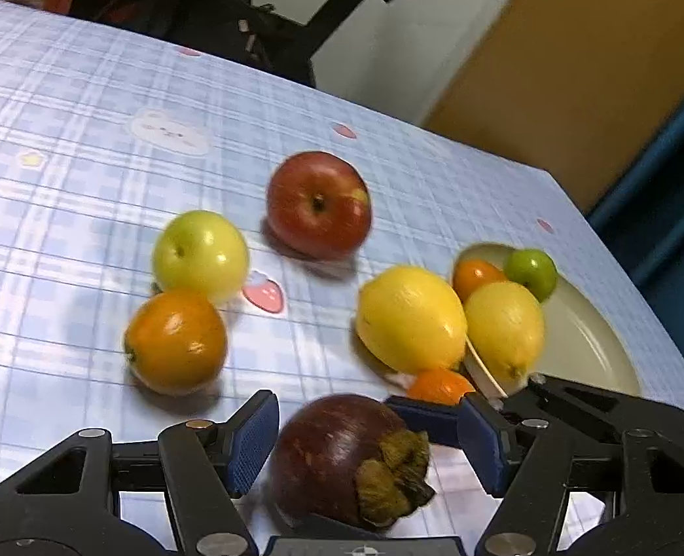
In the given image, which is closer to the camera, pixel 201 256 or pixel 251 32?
pixel 201 256

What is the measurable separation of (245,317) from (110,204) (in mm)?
93

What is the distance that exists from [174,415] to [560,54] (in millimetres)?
663

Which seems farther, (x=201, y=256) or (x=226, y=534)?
(x=201, y=256)

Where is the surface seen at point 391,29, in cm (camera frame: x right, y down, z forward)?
(11.8, -63.4, 112.6)

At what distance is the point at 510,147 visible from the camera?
68.7 centimetres

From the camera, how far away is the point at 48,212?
8.20 inches

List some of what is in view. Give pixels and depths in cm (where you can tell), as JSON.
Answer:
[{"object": "large lemon", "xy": [412, 318], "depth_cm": 22.9}, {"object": "red apple", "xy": [318, 203], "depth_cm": 25.6}, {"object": "small orange citrus", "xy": [441, 387]}, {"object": "exercise bike", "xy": [338, 6], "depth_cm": 87.9}, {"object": "small green fruit", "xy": [534, 272], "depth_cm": 32.0}, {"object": "green apple", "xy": [202, 256], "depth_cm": 20.3}]

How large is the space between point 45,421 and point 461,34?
1.253 meters

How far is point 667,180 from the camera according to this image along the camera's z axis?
0.622 metres

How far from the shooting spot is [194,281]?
203 mm

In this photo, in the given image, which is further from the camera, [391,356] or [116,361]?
[391,356]

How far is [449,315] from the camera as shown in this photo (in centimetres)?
23.4

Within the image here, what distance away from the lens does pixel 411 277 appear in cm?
23.9

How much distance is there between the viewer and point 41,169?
221 mm

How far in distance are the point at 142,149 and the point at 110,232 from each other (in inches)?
2.86

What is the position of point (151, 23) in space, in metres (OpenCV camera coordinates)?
(-0.442, -0.577, 0.944)

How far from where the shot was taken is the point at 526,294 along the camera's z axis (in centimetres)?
26.5
